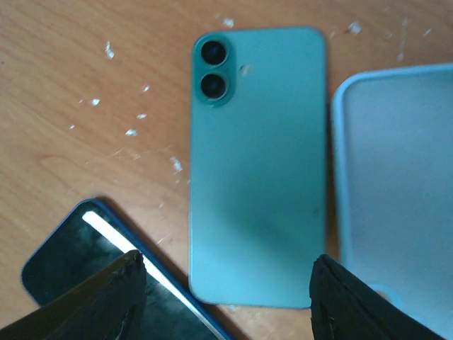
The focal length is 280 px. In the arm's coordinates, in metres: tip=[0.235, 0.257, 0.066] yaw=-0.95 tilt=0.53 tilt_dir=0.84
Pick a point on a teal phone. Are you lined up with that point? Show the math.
Teal phone: at (258, 163)
Going straight down, the gripper lands at: (243, 232)
Offset right in the picture ≈ 0.009 m
Offset up in the picture ≈ 0.037 m
Picture right, in the arm's axes = (cos(yaw), sin(yaw)) = (cos(-0.95), sin(-0.95)) = (0.582, -0.813)
Picture up, in the arm's axes = (-sin(yaw), cos(yaw)) = (0.813, 0.582)
Move = offset right × picture right + offset up × picture up = 0.009 × (0.582, -0.813) + 0.037 × (0.813, 0.582) = (0.035, 0.014) m
Target = tip + move = (0.235, 0.257) + (0.035, 0.014) = (0.270, 0.271) m
Length of the move = √(0.035² + 0.014²) = 0.038 m
Lined up (within 0.02 m)? 0.038 ≥ 0.02, so no
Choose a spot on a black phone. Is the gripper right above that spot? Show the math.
Black phone: at (67, 253)
Going straight down, the gripper lands at: (243, 232)
Offset right in the picture ≈ -0.102 m
Offset up in the picture ≈ -0.014 m
Picture right, in the arm's axes = (cos(yaw), sin(yaw)) = (cos(-0.95), sin(-0.95)) = (0.582, -0.813)
Picture up, in the arm's axes = (-sin(yaw), cos(yaw)) = (0.813, 0.582)
Move = offset right × picture right + offset up × picture up = -0.102 × (0.582, -0.813) + (-0.014) × (0.813, 0.582) = (-0.071, 0.075) m
Target = tip + move = (0.235, 0.257) + (-0.071, 0.075) = (0.164, 0.332) m
Length of the move = √((-0.071)² + 0.075²) = 0.103 m
Lined up (within 0.02 m)? 0.103 ≥ 0.02, so no
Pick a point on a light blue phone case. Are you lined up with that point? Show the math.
Light blue phone case: at (396, 184)
Going straight down, the gripper lands at: (243, 232)
Offset right in the picture ≈ 0.079 m
Offset up in the picture ≈ 0.025 m
Picture right, in the arm's axes = (cos(yaw), sin(yaw)) = (cos(-0.95), sin(-0.95)) = (0.582, -0.813)
Picture up, in the arm's axes = (-sin(yaw), cos(yaw)) = (0.813, 0.582)
Move = offset right × picture right + offset up × picture up = 0.079 × (0.582, -0.813) + 0.025 × (0.813, 0.582) = (0.066, -0.050) m
Target = tip + move = (0.235, 0.257) + (0.066, -0.050) = (0.301, 0.207) m
Length of the move = √(0.066² + (-0.050)²) = 0.083 m
Lined up (within 0.02 m)? 0.083 ≥ 0.02, so no
